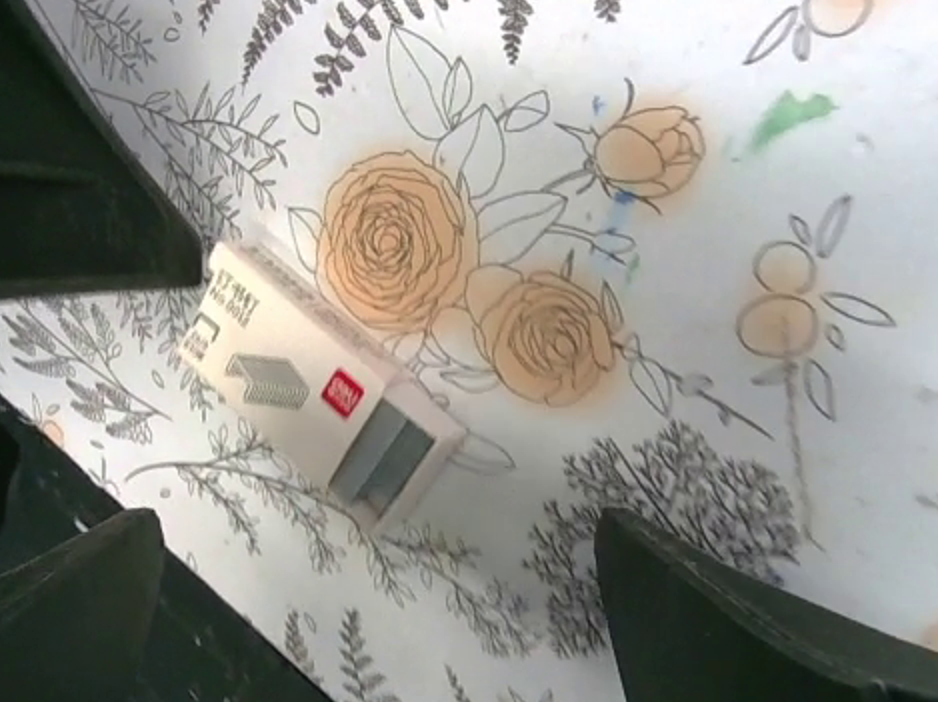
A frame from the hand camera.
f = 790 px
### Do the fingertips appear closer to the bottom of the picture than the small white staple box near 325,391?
Yes.

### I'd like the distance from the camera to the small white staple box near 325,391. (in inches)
6.8 inches.

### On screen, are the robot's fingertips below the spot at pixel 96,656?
No.

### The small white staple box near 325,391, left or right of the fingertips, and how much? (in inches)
0.5 inches to the left.

